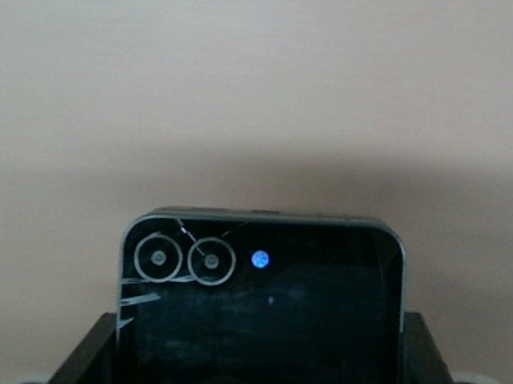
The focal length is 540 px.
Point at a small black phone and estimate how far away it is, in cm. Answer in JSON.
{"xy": [260, 317], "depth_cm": 13.9}
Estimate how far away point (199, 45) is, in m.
0.229
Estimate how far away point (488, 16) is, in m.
0.231
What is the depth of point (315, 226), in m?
0.141
